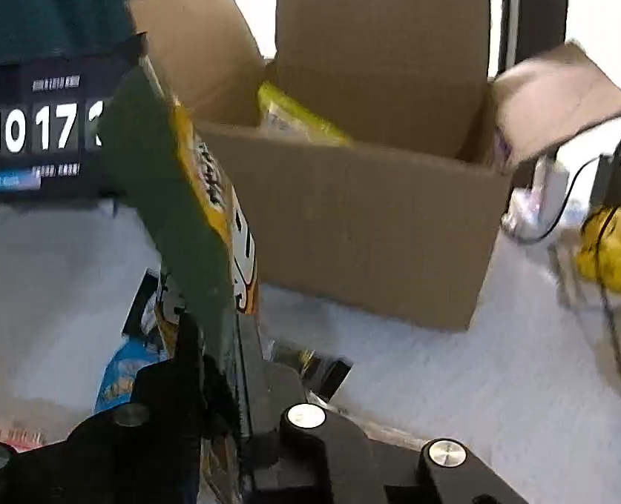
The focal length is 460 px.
Do you have the open cardboard box in sight?
Answer:
Yes.
Let me know the depth of the spot at [333, 155]. Tell me briefly.
Answer:
31.8 cm or so.
